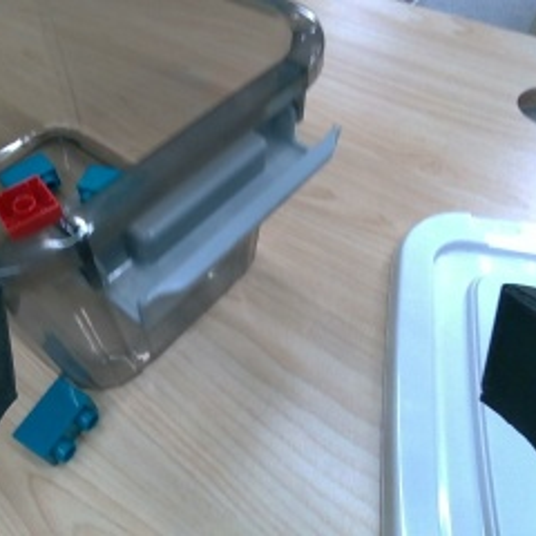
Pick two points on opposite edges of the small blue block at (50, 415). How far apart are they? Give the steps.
Real span ≈ 2.3 cm
Edge pixels: (35, 404), (76, 436)
Span in pixels = √((76 - 35)² + (436 - 404)²) = 52 px
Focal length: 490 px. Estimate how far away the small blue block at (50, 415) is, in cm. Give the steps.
Depth = focal length × real span / span in pixels = 490 × 2.3 / 52 = 21.7 cm
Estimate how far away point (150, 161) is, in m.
0.136
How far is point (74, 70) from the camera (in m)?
0.311
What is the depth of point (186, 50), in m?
0.233
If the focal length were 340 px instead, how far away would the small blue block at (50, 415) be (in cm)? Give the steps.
Depth = focal length × real span / span in pixels = 340 × 2.3 / 52 = 15.0 cm
